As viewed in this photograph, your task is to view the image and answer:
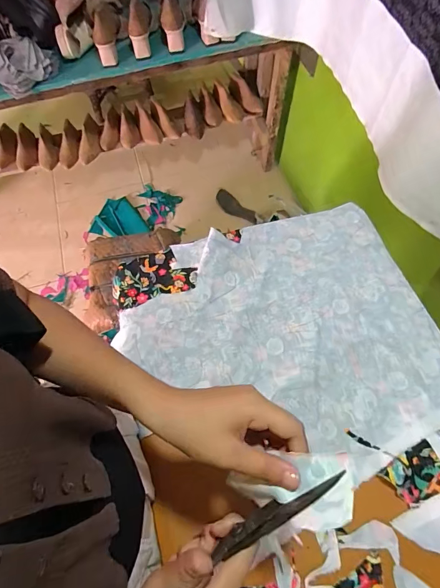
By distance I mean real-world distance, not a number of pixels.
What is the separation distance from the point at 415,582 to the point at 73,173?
5.526 ft

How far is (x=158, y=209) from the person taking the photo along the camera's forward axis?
1.522 metres

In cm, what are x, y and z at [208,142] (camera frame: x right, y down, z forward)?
(-5.5, -70.5, 163.8)

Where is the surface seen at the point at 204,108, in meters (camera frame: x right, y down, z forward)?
(-0.063, -0.719, 1.365)

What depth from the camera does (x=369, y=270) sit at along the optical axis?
24.95 inches

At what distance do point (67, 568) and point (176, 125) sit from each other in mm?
1433

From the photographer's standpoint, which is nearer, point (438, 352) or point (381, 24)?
point (438, 352)

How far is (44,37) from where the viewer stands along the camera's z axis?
1.000 m

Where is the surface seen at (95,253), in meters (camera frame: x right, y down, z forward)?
(-0.405, -0.136, 1.150)

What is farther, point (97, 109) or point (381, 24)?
point (97, 109)

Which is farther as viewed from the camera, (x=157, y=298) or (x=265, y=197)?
(x=265, y=197)

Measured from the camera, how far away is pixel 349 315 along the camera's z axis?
1.953ft

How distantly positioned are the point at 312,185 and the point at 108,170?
2.892ft

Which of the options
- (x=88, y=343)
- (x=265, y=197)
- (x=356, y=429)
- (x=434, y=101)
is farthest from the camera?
(x=265, y=197)

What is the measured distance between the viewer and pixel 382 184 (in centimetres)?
84.1

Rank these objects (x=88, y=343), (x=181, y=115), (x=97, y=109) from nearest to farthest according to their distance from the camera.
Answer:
(x=88, y=343), (x=181, y=115), (x=97, y=109)

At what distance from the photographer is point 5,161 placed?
1.303 m

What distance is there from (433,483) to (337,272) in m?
0.323

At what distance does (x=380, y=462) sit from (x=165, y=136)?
1.319 m

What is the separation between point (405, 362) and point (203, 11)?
1.012 m

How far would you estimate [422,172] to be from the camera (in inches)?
28.93

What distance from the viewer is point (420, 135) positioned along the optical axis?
2.323 feet

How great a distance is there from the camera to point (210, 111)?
1.364 meters
